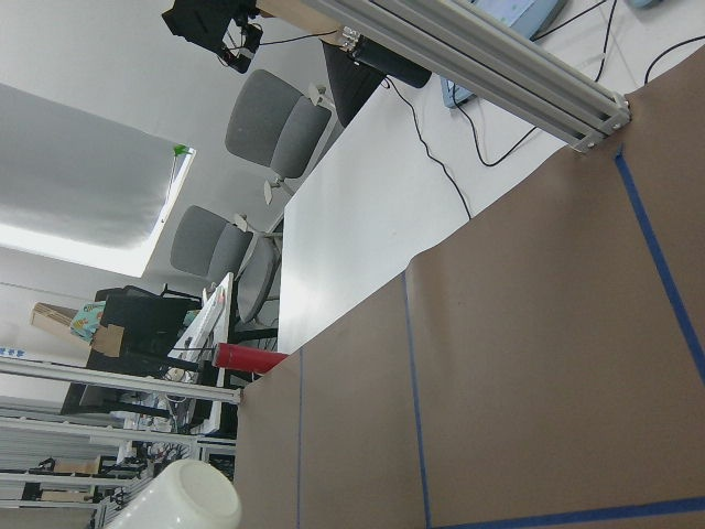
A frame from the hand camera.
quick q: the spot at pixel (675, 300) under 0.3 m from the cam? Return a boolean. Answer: false
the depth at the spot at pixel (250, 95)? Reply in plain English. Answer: The distance from the camera to the spot at pixel (250, 95) is 2.37 m.
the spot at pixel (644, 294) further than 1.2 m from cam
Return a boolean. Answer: false
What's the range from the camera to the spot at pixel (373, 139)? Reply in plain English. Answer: In this image, the depth of the spot at pixel (373, 139) is roughly 1.34 m.
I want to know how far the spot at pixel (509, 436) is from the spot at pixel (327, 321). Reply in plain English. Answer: The spot at pixel (509, 436) and the spot at pixel (327, 321) are 0.76 m apart.
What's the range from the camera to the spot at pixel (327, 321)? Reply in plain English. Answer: The estimated depth of the spot at pixel (327, 321) from the camera is 1.31 m.
